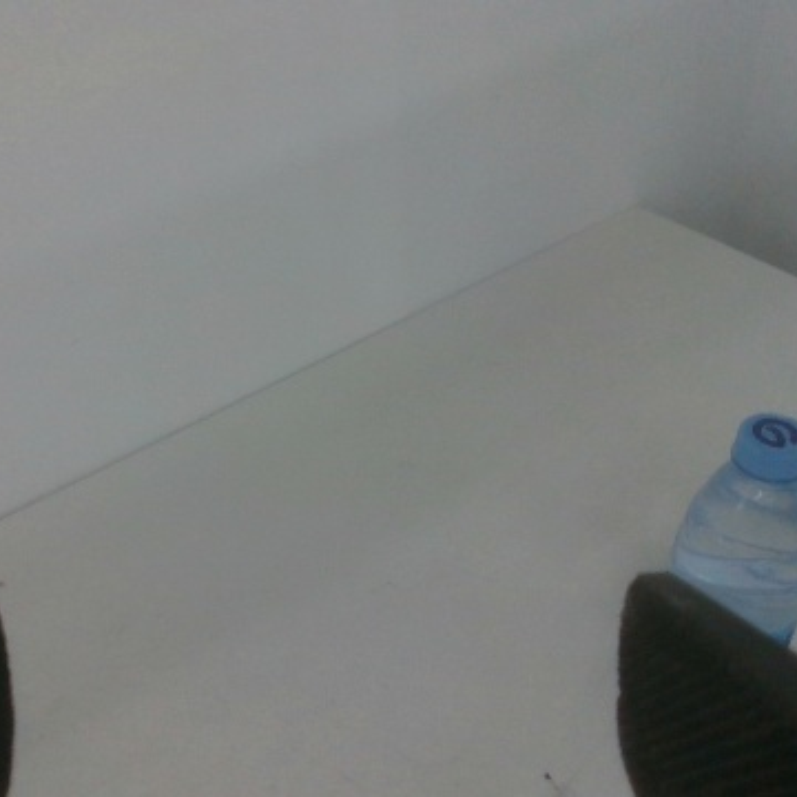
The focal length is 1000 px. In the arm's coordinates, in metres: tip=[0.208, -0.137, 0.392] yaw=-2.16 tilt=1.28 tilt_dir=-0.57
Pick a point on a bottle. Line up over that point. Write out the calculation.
Bottle: pixel (742, 545)
Where the gripper would land: below the image
Gap right in the image ≈ 0.186 m
Gap up in the image ≈ 0.240 m
Image right, in the arm's axes = (cos(yaw), sin(yaw)) = (cos(-2.16), sin(-2.16)) = (-0.556, -0.831)
Image up, in the arm's axes = (-sin(yaw), cos(yaw)) = (0.831, -0.556)
Move = gap right × image right + gap up × image up = 0.186 × (-0.556, -0.831) + 0.240 × (0.831, -0.556) = (0.096, -0.288) m
New position = tip + move = (0.208, -0.137) + (0.096, -0.288) = (0.304, -0.425) m
Distance to move = √(0.096² + (-0.288)²) = 0.304 m
Lined up to begin with (within 0.02 m)? 0.304 ≥ 0.02, so no
